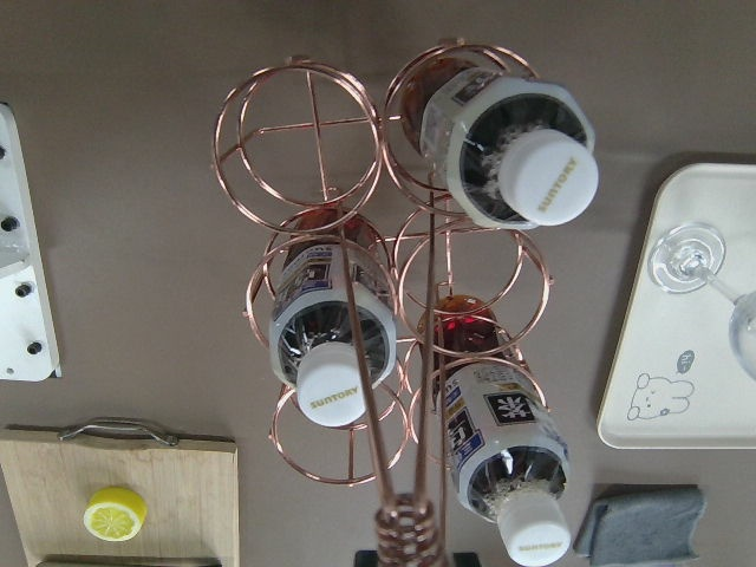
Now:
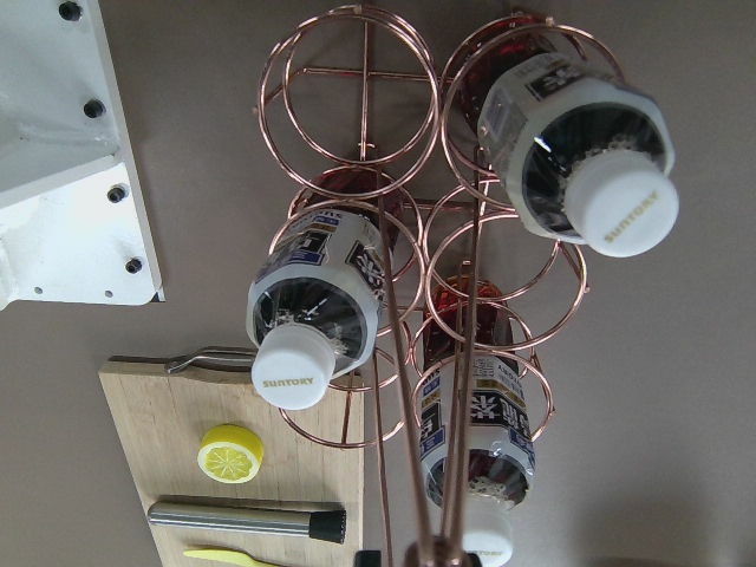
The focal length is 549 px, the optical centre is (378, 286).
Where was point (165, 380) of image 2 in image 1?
[57, 447]
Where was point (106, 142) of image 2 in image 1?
[18, 249]
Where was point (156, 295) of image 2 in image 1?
[54, 372]
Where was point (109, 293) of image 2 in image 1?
[10, 370]
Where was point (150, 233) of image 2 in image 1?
[52, 321]
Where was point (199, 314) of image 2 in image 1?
[92, 389]
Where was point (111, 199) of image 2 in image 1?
[19, 294]
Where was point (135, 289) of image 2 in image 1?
[34, 367]
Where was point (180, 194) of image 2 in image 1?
[80, 290]
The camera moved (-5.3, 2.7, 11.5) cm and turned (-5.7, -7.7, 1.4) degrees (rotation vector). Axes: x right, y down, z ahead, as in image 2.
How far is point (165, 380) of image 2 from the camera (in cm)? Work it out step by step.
Match in image 1: (57, 447)
Lens distortion: small
With the camera's turn undone = (57, 447) rotated by (5.7, 7.7, -1.4) degrees = (158, 387)
Shift in x = 158 - 165 = -7 px, too small to triangulate
Estimated depth ≈ 50.6 cm
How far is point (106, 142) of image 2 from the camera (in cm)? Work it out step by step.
Match in image 1: (18, 249)
Lens distortion: small
With the camera's turn undone = (18, 249) rotated by (5.7, 7.7, -1.4) degrees = (111, 206)
Shift in y = 206 - 142 = 64 px
Pixels from centre = 206 - 286 = -80 px
Depth = (focal length * move down - pixels from centre * move ahead) / shift = (549 * 2.7 - (-80) * 11.5) / 64 = (1482.3 - (-920)) / 64 = 2402.3 / 64 = 37.5 cm
